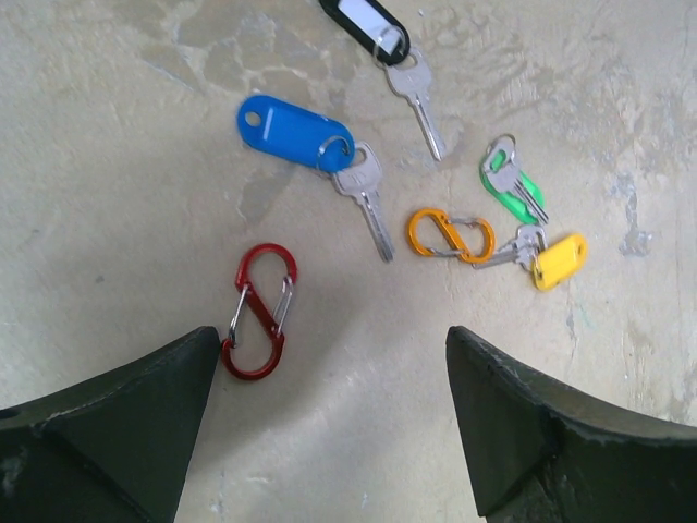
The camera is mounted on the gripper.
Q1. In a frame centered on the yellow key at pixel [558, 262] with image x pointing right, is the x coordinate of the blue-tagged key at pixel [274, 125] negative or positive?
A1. negative

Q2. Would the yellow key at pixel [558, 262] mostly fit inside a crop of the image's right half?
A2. yes

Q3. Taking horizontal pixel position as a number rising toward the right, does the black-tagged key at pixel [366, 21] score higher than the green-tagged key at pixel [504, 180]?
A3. no

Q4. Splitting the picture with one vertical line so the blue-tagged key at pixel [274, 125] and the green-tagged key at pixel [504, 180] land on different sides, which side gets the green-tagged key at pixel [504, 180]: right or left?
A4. right

